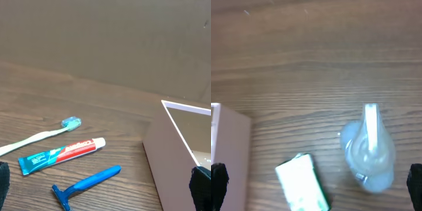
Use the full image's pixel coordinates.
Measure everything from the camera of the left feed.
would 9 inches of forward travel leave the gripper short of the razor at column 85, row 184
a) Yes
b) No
b
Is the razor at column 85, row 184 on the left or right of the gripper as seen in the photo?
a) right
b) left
b
